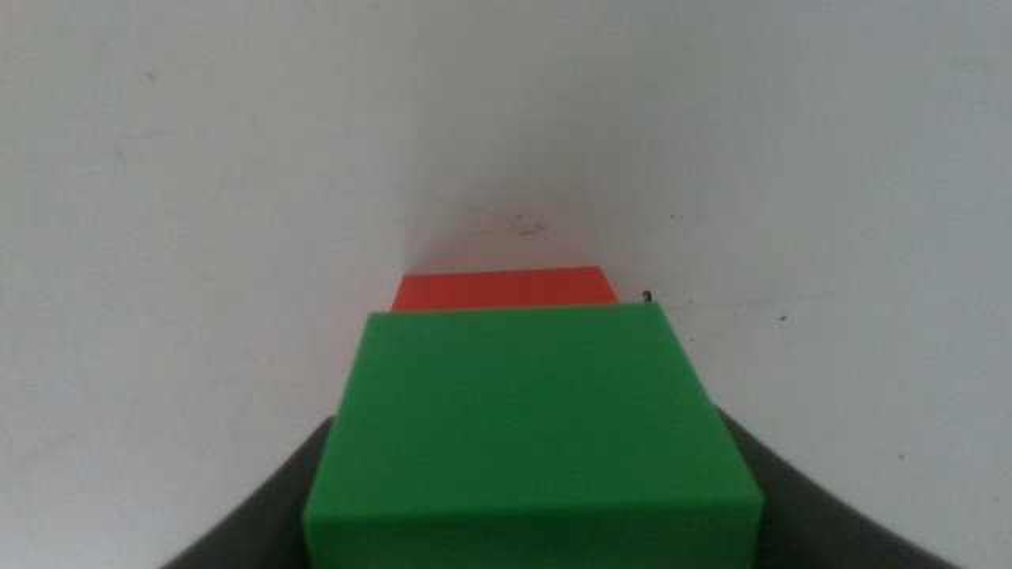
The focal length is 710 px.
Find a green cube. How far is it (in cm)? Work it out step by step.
Position in the image: (532, 451)
Endpoints: (329, 436), (729, 436)
Apparent size = 729 - 329 = 400 px
Physical size ≈ 5.4 cm
Depth = focal length · physical size / apparent size = 710 · 5.4 / 400 = 9.6 cm
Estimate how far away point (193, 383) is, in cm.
16.9
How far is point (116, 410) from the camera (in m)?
0.170
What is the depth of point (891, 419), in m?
0.180
